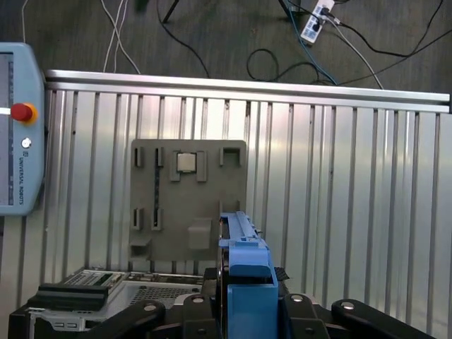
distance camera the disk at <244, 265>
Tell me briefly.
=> Looks like 12.4 cm.
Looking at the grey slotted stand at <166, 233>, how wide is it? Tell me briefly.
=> I'd estimate 20.8 cm.
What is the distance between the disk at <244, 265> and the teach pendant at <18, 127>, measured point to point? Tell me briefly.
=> Just about 51.5 cm.
